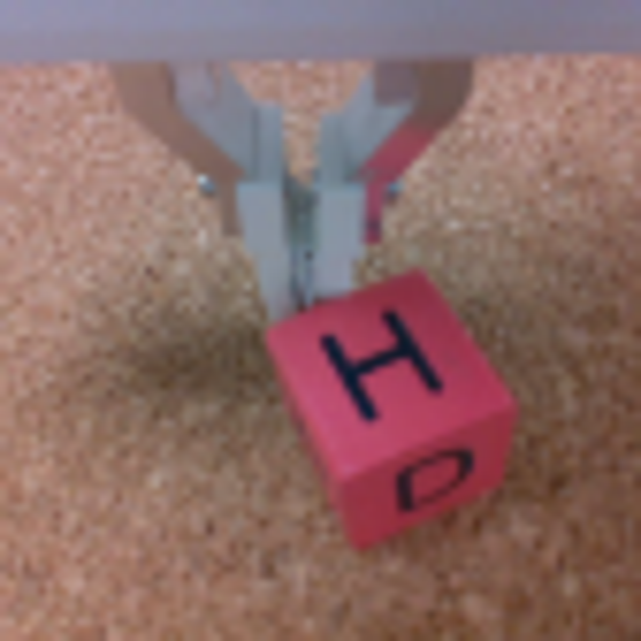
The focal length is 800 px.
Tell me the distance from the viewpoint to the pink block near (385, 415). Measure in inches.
Maybe 5.5in.
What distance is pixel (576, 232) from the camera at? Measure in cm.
20.3cm or so.
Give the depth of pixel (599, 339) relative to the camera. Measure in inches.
I'd estimate 7.2in.
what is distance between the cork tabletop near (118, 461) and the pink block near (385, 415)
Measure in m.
I'd say 0.067m.
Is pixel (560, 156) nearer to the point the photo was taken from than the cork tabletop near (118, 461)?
No.
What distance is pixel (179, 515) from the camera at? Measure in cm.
It's about 16.5cm away.
